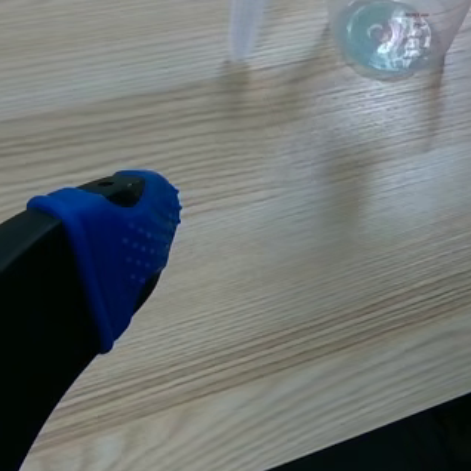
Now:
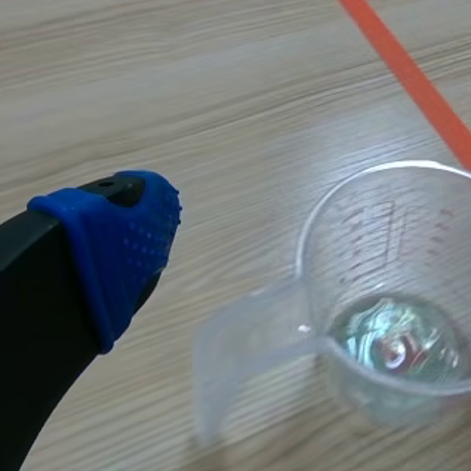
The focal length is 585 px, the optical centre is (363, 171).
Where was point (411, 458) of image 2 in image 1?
[385, 98]
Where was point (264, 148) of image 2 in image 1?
out of view
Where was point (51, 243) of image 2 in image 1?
on the gripper
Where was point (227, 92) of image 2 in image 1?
out of view
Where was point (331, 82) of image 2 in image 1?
out of view
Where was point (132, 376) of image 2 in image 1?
[185, 19]
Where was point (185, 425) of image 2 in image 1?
[223, 53]
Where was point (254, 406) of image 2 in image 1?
[273, 50]
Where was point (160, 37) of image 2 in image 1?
out of view
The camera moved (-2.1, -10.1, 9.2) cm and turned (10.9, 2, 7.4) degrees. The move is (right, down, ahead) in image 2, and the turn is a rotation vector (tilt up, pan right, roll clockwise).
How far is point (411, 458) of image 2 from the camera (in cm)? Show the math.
In image 1: (385, 98)
Lens distortion: small
Corrected for the turn = (385, 98) rotated by (-10.9, -2, -7.4) degrees = (362, 209)
Shift in y = 209 - 458 = -249 px
Pixels from centre = 209 - 171 = 38 px
Depth = (focal length * move down - pixels from centre * move ahead) / shift = (585 * (-10.1) - 38 * 9.2) / (-249) = (-5908.5 - 349.6) / (-249) = -6258.1 / (-249) = 25.1 cm
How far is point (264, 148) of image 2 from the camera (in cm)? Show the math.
In image 1: out of view, so can't triangulate
Estimated depth ~ 35.0 cm
